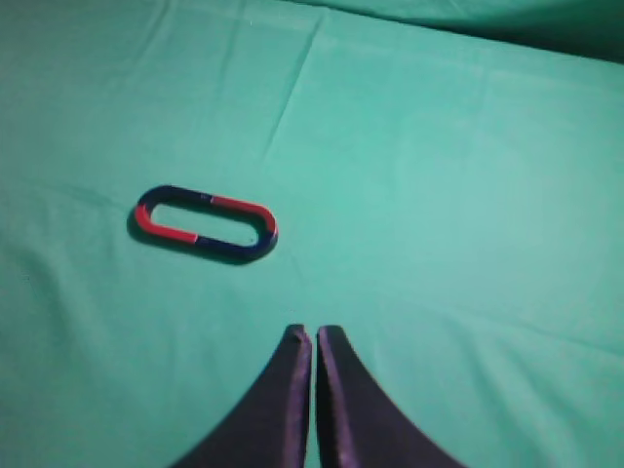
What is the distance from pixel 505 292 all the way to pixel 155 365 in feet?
1.220

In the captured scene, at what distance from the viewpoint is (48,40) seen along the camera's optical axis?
2.402 ft

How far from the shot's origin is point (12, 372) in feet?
1.611

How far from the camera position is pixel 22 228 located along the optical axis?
0.578m

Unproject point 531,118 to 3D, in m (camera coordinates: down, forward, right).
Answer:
(-0.121, 0.597, 0.270)

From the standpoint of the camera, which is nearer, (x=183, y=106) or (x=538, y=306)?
(x=538, y=306)

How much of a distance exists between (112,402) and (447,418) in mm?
325

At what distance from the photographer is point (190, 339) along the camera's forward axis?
505mm

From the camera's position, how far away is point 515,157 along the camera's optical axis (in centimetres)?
57.6

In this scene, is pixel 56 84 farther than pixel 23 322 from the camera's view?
Yes

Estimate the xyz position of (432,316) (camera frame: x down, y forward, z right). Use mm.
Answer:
(105, 502, 124)

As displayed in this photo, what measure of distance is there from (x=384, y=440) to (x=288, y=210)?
0.505 meters

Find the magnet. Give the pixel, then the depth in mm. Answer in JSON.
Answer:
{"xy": [205, 223], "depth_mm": 569}

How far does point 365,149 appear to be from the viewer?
599 mm

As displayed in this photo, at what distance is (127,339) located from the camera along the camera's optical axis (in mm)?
507

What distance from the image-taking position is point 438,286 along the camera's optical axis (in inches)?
20.32

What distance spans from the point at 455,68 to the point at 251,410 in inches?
25.26
